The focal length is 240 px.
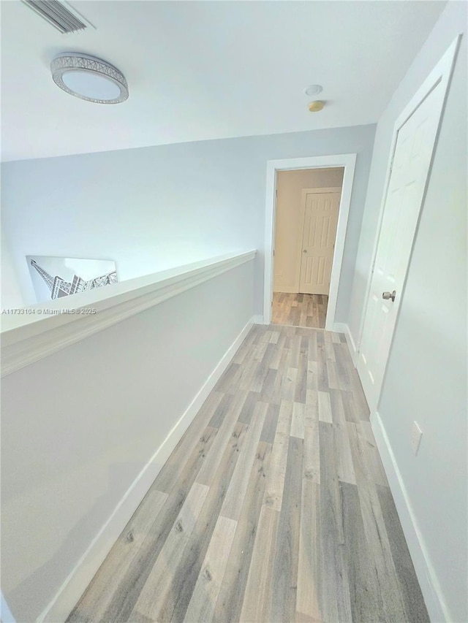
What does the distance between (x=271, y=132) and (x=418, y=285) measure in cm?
236

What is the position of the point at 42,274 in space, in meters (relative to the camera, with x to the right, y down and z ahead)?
(-3.40, -0.65, 4.20)

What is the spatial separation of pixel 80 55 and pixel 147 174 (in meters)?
1.73

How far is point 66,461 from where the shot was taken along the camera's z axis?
79 centimetres

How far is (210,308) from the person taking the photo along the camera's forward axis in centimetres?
190

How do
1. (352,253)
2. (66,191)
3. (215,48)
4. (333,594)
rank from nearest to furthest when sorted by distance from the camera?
(333,594), (215,48), (352,253), (66,191)

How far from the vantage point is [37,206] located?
373 cm

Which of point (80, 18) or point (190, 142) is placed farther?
point (190, 142)

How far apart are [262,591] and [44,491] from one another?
873 mm

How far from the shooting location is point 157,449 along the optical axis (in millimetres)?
1335

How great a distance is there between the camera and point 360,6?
1.13 metres

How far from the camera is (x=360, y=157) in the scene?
2469mm

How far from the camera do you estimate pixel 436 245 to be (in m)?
1.03

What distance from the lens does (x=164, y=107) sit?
2055 mm

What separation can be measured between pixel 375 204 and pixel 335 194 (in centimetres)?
250

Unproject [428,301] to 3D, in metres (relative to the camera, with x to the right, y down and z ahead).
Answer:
(0.87, -0.05, 1.05)

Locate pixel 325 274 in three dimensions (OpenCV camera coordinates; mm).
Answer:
(1840, -733, 4730)

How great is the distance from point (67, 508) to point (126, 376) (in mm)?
463

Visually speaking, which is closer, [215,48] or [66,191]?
[215,48]

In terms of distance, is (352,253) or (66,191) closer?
(352,253)

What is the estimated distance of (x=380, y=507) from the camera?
116 centimetres

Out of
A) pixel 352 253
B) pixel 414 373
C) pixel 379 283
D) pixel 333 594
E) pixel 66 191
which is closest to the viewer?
pixel 333 594

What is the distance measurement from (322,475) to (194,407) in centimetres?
91
